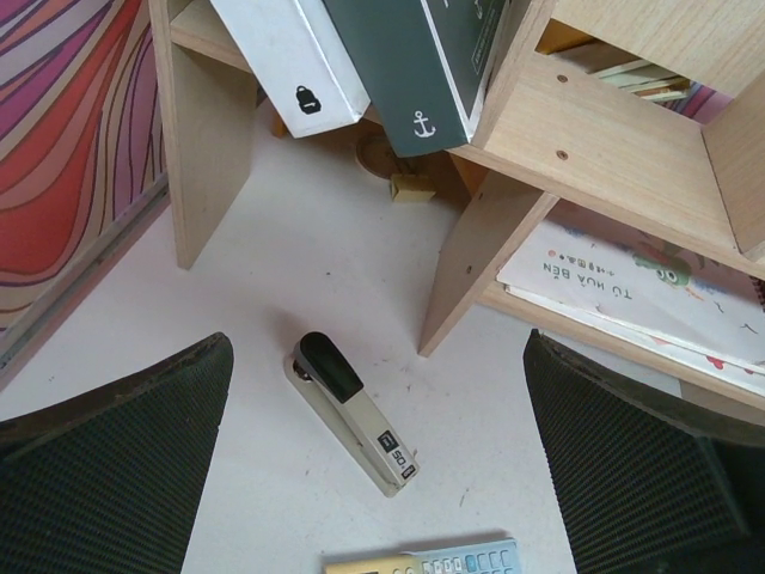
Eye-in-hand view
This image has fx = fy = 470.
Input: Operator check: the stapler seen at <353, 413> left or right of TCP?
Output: left
